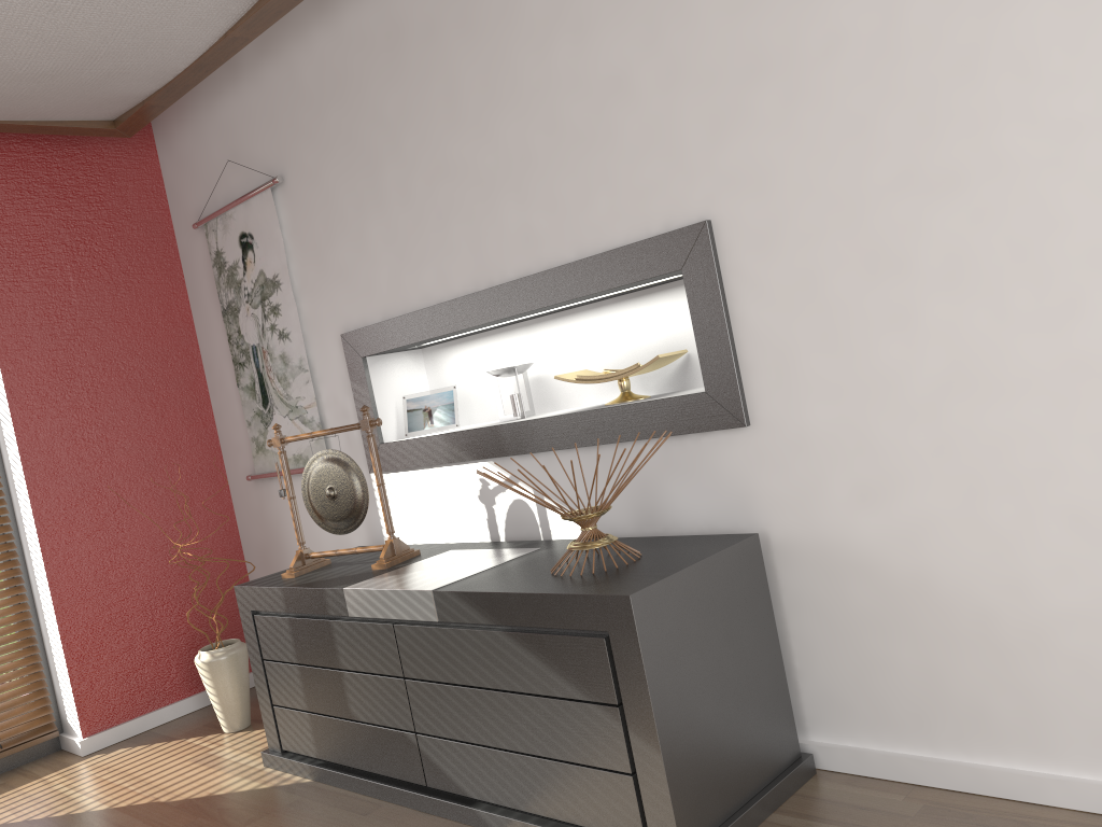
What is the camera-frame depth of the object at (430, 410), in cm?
334.6
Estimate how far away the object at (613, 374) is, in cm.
274.9
